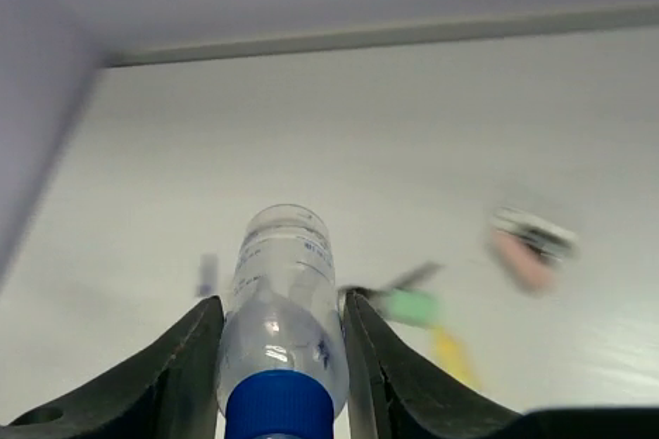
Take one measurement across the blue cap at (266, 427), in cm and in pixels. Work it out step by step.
Physical size ≈ 2.1 cm
Edge pixels: (226, 427), (331, 427)
Apparent size = 331 - 226 = 105 px
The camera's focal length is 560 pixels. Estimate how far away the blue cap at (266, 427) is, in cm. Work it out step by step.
Distance = focal length * physical size / apparent size = 560 * 2.1 / 105 = 11.2 cm
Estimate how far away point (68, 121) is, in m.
0.87
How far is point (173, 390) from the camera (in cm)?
9.0
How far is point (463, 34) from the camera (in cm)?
57.8
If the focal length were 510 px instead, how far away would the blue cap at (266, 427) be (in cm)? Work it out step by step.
Distance = focal length * physical size / apparent size = 510 * 2.1 / 105 = 10.2 cm
